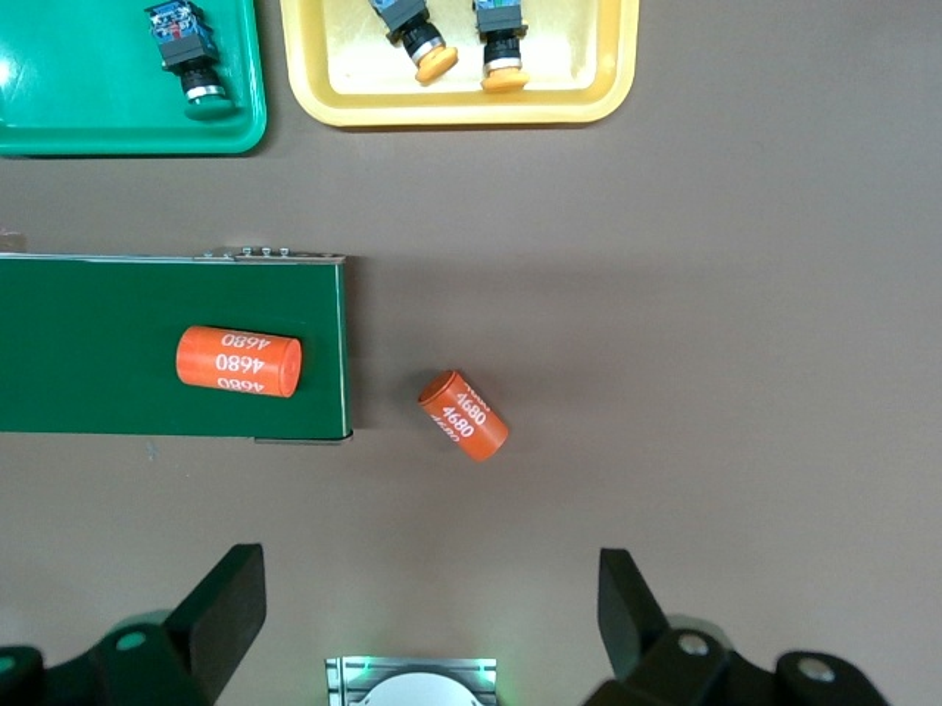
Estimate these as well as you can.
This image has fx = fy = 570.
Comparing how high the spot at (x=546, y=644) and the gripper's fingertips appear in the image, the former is lower.
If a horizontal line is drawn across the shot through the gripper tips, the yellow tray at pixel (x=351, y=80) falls above it.
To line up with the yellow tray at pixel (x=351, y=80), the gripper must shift left.
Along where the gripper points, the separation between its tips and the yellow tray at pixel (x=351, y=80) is 325 millimetres.
